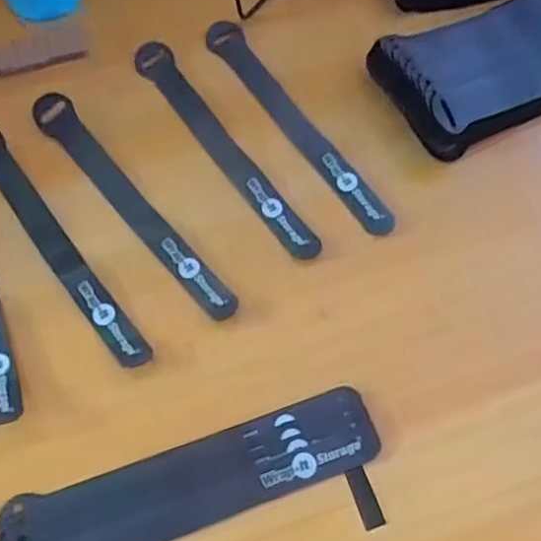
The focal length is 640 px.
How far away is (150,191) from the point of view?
420mm

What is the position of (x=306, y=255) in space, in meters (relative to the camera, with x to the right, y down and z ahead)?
(0.023, -0.009, 0.400)

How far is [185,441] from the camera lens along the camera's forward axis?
1.160 ft

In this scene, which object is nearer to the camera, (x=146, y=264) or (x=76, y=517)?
(x=76, y=517)

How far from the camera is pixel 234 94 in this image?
456mm

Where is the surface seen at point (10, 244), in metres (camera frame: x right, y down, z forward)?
(-0.166, -0.016, 0.404)

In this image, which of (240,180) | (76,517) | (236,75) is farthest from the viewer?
(236,75)

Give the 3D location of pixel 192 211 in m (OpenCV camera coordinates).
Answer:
(-0.050, -0.038, 0.414)

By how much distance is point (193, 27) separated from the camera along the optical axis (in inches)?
19.49

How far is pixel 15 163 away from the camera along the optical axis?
0.43 m

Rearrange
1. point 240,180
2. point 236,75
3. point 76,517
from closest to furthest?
point 76,517 < point 240,180 < point 236,75

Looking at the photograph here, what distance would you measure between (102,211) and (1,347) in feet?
0.35

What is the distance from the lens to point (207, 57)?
475 millimetres

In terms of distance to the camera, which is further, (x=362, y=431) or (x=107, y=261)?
(x=107, y=261)

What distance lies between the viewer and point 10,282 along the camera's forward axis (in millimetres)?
392

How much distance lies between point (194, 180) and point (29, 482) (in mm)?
207

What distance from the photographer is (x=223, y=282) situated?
389mm

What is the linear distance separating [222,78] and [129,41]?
83mm

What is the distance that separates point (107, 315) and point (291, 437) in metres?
0.13

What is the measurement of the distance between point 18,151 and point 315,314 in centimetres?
23.0

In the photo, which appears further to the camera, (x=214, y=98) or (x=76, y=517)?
(x=214, y=98)

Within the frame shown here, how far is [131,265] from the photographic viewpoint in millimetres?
397

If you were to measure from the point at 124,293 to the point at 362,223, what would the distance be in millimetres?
157
